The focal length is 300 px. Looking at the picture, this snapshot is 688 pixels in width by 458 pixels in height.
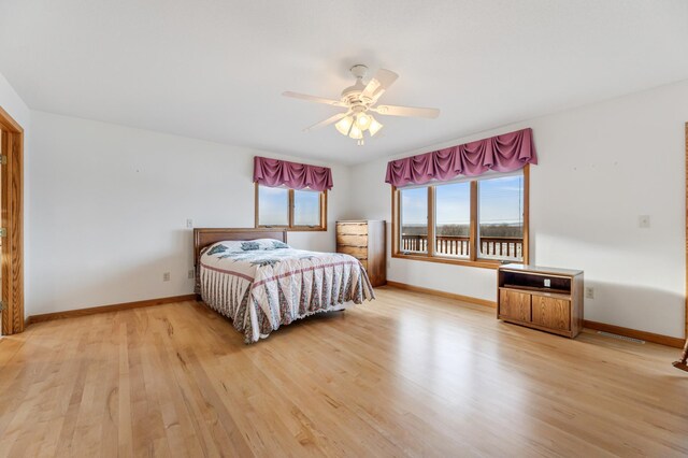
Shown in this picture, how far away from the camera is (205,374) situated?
7.03 feet

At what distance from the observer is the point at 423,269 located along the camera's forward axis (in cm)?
478

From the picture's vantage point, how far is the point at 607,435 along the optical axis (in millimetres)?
1530

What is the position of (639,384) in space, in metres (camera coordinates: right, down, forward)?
(2.01, 1.06, 2.02)

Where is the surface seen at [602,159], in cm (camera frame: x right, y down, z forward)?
(267, -72, 306)

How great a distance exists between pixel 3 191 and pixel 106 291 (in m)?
1.46

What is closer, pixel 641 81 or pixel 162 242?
pixel 641 81

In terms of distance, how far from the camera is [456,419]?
65.2 inches

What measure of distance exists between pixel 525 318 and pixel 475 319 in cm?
49

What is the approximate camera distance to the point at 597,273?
10.2 feet

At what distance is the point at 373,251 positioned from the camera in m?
5.17

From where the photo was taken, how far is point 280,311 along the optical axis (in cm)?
295

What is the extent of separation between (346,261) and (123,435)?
2456 millimetres

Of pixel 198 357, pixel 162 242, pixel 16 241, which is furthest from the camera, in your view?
pixel 162 242

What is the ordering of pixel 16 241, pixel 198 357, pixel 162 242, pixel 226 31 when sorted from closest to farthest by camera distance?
1. pixel 226 31
2. pixel 198 357
3. pixel 16 241
4. pixel 162 242

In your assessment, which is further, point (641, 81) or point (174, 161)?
point (174, 161)

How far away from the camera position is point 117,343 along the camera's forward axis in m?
2.70

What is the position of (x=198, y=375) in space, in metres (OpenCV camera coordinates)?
(-1.05, 1.05, 2.13)

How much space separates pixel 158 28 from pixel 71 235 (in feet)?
9.61

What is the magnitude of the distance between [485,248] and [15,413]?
4725 millimetres

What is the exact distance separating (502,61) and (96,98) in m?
3.76

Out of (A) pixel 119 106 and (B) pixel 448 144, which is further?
(B) pixel 448 144

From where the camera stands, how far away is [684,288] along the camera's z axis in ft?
8.63
